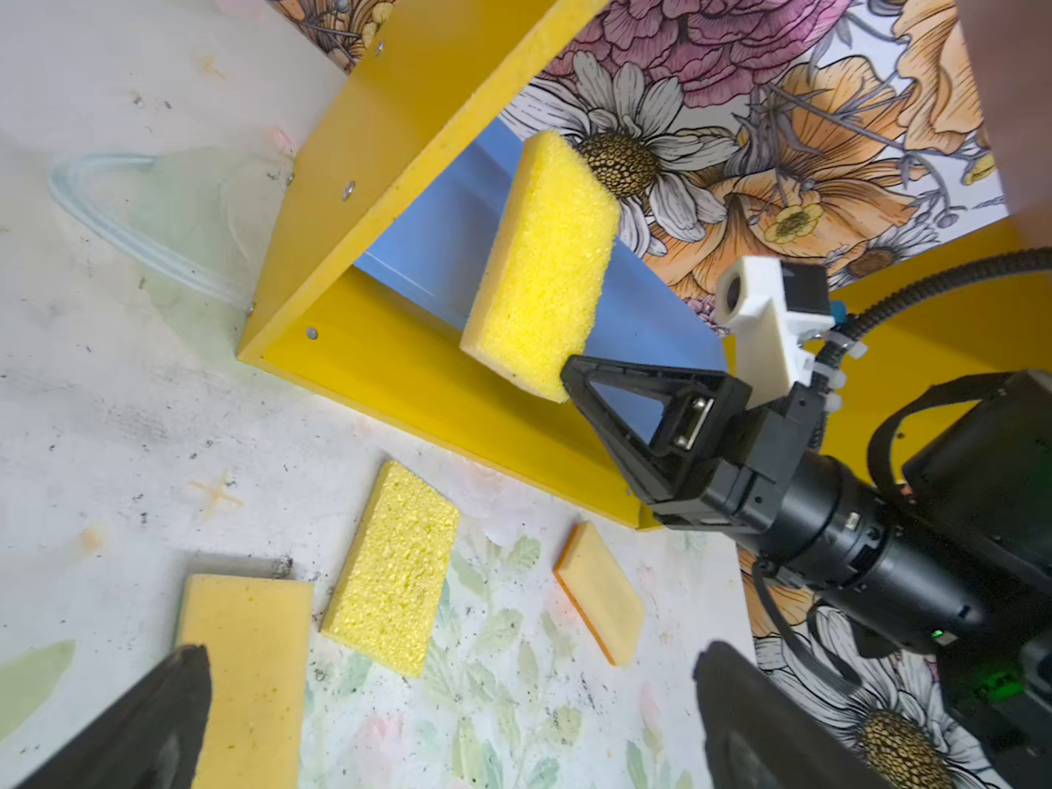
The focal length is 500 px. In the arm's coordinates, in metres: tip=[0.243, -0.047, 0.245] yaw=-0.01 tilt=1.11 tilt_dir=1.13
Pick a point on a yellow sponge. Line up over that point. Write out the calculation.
Yellow sponge: pixel (535, 303)
Where the gripper would land: (143, 679)
Gap right in the picture ≈ 0.104 m
Gap up in the picture ≈ 0.164 m
Picture right, in the arm's axes = (cos(yaw), sin(yaw)) = (cos(-0.01), sin(-0.01)) = (1.000, -0.010)
Picture up, in the arm's axes = (-sin(yaw), cos(yaw)) = (0.010, 1.000)
Move = gap right × picture right + gap up × picture up = 0.104 × (1.000, -0.010) + 0.164 × (0.010, 1.000) = (0.106, 0.163) m
New position = tip + move = (0.243, -0.047) + (0.106, 0.163) = (0.349, 0.116) m
Length of the move = √(0.106² + 0.163²) = 0.194 m
Already lined up (within 0.02 m)? 0.194 ≥ 0.02, so no
